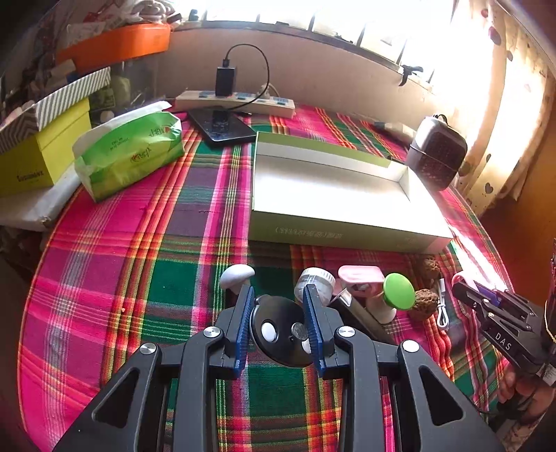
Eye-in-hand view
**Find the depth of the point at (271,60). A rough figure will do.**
Roughly 42 centimeters

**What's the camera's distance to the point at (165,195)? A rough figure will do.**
Roughly 20 centimeters

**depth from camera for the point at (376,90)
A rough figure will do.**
Roughly 48 centimeters

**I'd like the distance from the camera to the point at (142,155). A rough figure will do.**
Roughly 19 centimeters

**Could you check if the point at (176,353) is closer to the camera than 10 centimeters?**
Yep

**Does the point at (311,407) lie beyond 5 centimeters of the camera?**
Yep

